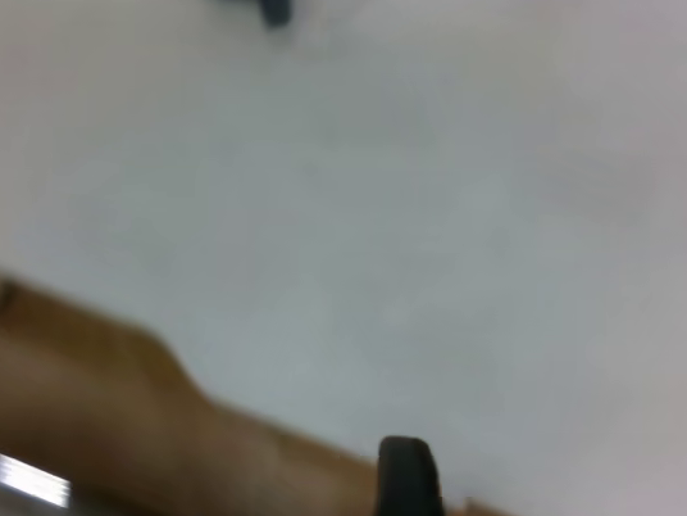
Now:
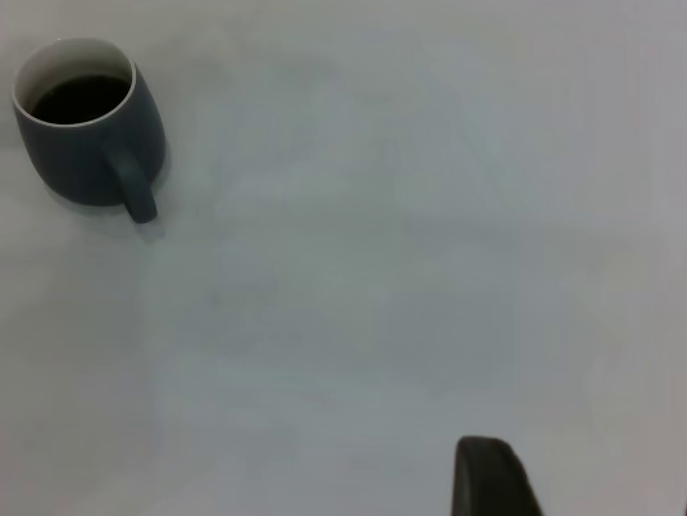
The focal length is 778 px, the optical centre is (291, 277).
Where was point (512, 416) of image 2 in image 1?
[608, 337]
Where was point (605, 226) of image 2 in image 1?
out of view
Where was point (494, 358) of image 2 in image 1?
[608, 274]
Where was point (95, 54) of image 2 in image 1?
out of view
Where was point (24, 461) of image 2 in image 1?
[129, 268]
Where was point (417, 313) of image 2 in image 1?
[541, 208]
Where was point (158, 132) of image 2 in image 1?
out of view
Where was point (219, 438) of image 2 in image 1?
[313, 290]
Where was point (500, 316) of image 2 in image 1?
[629, 231]
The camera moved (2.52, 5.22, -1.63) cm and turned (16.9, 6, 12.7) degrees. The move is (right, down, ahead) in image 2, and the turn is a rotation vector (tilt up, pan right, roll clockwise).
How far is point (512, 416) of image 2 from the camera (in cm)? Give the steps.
In image 1: (608, 337)
Lens distortion: small
Corrected for the turn = (608, 337) rotated by (-16.9, -6, -12.7) degrees = (562, 505)
Disparity in y = 505 - 416 = 89 px
Pixels from centre = 505 - 277 = 228 px
Depth = (focal length * move down - pixels from centre * move ahead) / disparity = (778 * 5.22 - 228 * (-1.63)) / 89 = (4061.16 - (-371.64)) / 89 = 4432.8 / 89 = 49.8 cm
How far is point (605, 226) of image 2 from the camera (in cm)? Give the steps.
In image 1: out of view, so can't triangulate
Estimated depth ≈ 56.1 cm
